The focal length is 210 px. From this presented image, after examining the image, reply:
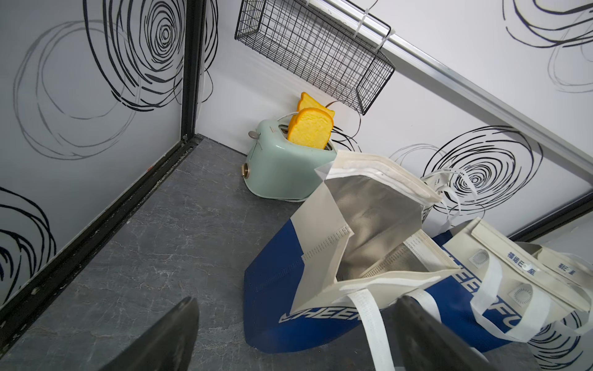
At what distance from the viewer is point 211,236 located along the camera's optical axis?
433 millimetres

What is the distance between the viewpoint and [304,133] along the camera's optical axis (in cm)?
49.1

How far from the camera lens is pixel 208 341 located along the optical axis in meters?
0.321

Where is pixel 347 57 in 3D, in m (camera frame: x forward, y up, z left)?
(0.471, 0.276, -0.122)

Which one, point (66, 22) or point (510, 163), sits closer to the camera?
point (66, 22)

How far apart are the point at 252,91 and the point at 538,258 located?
74.9 cm

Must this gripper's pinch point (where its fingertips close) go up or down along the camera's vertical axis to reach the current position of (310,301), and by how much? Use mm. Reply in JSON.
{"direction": "down", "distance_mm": 61}

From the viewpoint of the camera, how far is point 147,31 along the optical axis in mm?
372

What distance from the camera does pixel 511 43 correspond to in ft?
1.475

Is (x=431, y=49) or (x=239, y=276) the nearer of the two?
(x=239, y=276)

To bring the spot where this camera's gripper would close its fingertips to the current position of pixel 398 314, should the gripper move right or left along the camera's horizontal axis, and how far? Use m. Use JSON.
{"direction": "right", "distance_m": 0.046}

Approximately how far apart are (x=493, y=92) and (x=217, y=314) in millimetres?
765

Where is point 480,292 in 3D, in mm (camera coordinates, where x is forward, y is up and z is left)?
(364, -173, -328)

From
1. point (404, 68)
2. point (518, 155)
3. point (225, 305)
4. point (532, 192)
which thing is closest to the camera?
point (225, 305)

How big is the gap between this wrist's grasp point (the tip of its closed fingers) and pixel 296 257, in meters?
0.159

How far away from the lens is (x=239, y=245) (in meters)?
0.447

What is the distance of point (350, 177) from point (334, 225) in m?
0.070

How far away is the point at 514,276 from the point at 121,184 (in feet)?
2.637

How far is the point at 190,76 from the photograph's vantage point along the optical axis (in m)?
0.543

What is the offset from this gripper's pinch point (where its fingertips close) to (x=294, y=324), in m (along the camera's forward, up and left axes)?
(0.159, -0.107, 0.000)

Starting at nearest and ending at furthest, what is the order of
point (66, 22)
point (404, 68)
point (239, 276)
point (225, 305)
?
point (66, 22), point (225, 305), point (239, 276), point (404, 68)

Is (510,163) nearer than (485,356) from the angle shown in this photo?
No

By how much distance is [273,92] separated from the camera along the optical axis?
578 millimetres

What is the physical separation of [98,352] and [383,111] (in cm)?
71.4

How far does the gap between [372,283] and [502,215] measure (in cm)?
85.1

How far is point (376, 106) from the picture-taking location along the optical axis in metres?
0.572

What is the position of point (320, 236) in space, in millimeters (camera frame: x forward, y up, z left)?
(223, -49, -28)
